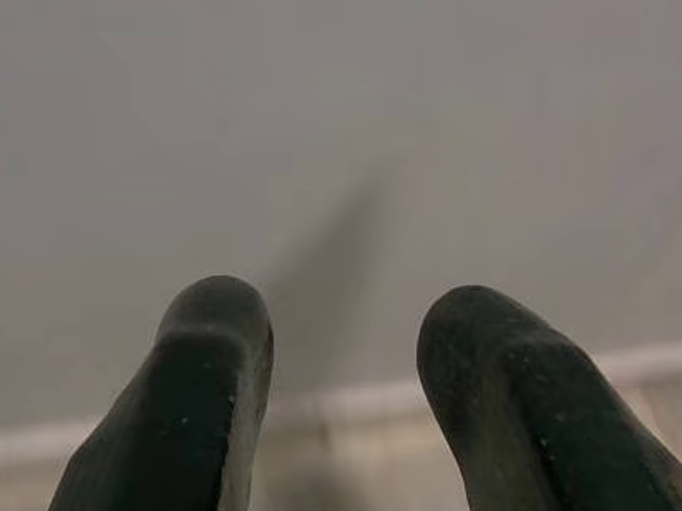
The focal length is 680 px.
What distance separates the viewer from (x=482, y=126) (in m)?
0.32

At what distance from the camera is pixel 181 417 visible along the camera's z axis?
0.06 meters

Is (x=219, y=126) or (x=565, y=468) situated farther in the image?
(x=219, y=126)

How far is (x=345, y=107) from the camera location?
282 millimetres

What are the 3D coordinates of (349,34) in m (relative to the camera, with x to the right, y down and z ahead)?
(0.003, -0.081, 0.249)

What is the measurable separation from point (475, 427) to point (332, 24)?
19.1 cm

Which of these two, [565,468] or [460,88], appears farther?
[460,88]

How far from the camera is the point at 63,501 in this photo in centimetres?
5.9

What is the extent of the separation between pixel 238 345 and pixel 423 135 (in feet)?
0.81

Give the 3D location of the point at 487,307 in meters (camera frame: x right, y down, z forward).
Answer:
(0.019, 0.007, 0.090)

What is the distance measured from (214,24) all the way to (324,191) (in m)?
0.12

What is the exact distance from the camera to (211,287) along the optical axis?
0.09 m

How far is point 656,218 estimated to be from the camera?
1.412ft

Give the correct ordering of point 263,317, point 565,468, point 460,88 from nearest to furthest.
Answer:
point 565,468, point 263,317, point 460,88

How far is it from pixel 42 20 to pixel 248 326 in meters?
0.18

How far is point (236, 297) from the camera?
3.56 inches

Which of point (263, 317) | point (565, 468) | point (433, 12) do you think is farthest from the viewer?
point (433, 12)

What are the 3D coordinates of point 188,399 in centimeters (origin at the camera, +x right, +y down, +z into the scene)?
(-1.5, 1.4, 6.5)

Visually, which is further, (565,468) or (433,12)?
(433,12)

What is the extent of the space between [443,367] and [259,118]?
0.662 feet

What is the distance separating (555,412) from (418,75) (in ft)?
0.74

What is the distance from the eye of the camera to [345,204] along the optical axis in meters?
0.34

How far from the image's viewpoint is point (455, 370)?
0.09 metres
